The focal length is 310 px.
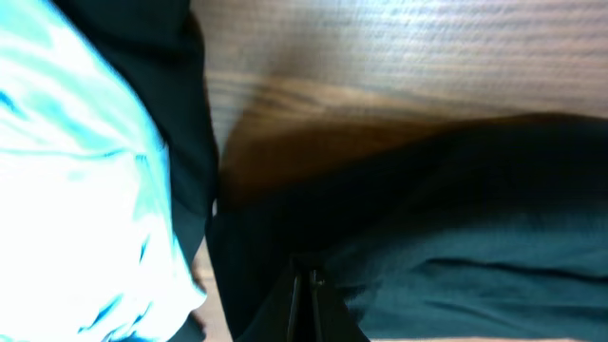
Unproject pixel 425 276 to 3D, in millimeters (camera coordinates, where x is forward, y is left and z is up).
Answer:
(244, -95, -83)

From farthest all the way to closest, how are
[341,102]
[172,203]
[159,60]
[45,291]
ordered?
[45,291], [172,203], [341,102], [159,60]

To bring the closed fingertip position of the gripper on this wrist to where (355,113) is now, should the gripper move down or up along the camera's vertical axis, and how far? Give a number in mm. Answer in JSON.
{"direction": "up", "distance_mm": 65}

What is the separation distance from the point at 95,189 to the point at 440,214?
0.210 meters

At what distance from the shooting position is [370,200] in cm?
19.9

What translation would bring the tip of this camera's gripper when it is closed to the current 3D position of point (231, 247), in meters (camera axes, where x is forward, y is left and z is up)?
(0.106, 0.047, -0.016)

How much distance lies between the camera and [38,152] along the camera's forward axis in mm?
155

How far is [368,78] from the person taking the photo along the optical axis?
155 mm

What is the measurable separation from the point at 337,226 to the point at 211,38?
0.133m

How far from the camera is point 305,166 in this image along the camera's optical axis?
7.35 inches

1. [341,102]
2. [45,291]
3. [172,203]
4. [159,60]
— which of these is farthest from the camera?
[45,291]

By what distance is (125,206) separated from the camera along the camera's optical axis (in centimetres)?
18.2

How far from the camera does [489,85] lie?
158mm

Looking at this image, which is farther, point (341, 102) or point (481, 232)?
point (481, 232)

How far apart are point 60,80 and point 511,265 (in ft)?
0.991

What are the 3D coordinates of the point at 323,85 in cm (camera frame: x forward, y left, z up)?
(15.7, -0.9, 4.4)

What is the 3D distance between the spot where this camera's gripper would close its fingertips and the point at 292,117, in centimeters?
9.6

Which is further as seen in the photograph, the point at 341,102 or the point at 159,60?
the point at 341,102

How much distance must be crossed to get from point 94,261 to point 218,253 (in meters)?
0.088

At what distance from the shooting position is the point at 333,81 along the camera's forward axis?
156mm

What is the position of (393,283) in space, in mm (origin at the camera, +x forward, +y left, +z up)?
(251, -72, -91)

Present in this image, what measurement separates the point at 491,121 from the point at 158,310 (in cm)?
27.2

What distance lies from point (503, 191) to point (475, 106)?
2.54 inches

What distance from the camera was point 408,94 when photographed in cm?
16.0

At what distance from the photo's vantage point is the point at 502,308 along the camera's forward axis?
0.268 m

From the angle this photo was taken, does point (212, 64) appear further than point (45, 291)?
No

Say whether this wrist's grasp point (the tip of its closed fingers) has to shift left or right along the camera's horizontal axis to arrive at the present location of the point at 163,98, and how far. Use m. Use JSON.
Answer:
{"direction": "left", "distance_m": 0.066}
